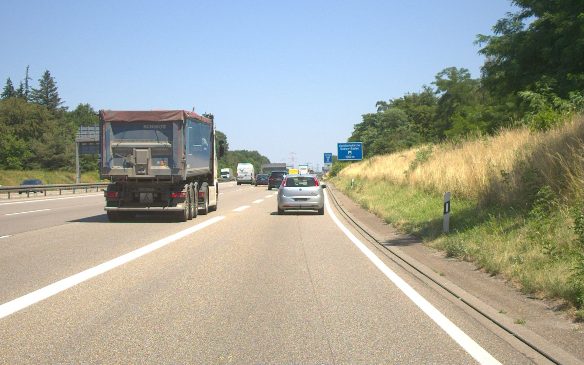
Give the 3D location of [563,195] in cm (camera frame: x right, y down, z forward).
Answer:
(442, 27, 1684)

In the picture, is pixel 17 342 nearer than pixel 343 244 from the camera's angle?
Yes

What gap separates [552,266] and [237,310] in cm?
496

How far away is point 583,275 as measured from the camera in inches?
495

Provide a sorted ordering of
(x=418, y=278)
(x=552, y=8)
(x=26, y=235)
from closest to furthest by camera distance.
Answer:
1. (x=418, y=278)
2. (x=26, y=235)
3. (x=552, y=8)

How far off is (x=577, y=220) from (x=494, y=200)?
1056cm

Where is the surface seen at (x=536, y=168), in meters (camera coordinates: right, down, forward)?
(5.56, -0.23, 23.48)

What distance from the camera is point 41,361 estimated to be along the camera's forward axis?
826 cm

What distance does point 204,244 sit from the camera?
21213 millimetres

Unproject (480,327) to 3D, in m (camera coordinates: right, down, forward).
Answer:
(1.88, 1.46, 10.32)

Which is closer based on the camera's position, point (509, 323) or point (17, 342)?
point (17, 342)

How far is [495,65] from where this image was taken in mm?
43787

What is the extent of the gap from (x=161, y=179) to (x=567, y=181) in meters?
13.7

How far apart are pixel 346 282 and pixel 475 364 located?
618cm

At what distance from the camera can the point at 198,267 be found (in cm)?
1636

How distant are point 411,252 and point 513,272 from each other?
5.43 meters

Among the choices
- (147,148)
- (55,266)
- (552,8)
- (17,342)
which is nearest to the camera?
(17,342)

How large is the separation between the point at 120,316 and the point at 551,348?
14.3ft

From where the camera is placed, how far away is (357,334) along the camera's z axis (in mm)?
9822

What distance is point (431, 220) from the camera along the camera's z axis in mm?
26551

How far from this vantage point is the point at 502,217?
22.1 metres

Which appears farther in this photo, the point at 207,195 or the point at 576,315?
the point at 207,195

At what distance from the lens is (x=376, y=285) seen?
14.0m
